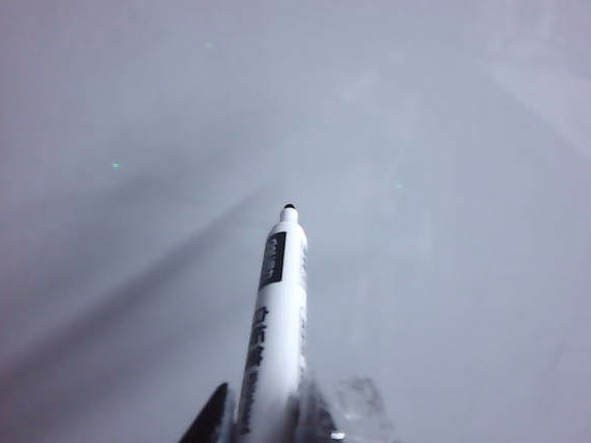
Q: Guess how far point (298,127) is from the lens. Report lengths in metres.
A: About 0.252 m.
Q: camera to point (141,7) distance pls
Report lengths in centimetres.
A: About 23.8 cm.
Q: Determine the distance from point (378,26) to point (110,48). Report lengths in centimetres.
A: About 14.1 cm.
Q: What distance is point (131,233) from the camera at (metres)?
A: About 0.307 m.
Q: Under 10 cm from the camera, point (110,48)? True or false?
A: False.
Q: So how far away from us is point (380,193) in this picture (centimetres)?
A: About 26.2 cm.
